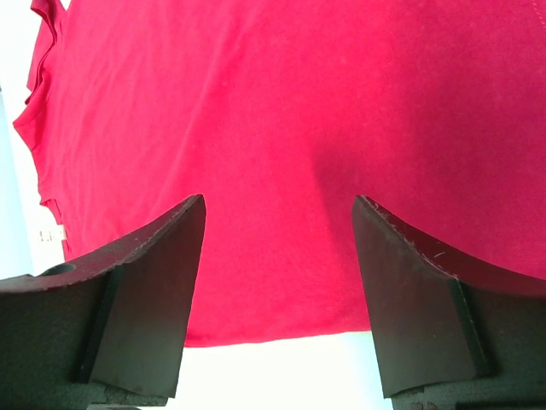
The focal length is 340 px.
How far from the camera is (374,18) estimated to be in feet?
0.601

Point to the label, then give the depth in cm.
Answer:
[51,235], 54.7 cm

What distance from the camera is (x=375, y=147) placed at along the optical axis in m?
0.185

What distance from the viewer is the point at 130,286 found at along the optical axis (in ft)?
0.285

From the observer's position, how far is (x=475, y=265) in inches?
3.19

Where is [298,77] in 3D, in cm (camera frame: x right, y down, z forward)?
(1.4, -8.4, 21.4)

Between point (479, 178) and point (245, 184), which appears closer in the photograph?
point (479, 178)

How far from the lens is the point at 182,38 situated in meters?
0.279

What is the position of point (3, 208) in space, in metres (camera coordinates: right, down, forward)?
(-0.543, 0.002, 0.655)

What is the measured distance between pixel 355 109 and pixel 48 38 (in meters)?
0.506

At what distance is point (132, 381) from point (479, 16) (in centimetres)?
19.6

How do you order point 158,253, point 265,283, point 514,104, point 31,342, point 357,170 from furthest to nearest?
point 265,283 > point 357,170 > point 514,104 > point 158,253 > point 31,342

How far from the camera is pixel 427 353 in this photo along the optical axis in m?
0.082

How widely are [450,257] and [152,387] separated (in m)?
0.097

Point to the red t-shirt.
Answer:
(281, 102)

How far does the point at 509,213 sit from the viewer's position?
0.144 meters

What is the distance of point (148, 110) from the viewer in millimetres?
320

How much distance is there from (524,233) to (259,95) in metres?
0.173

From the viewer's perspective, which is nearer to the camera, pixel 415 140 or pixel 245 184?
pixel 415 140
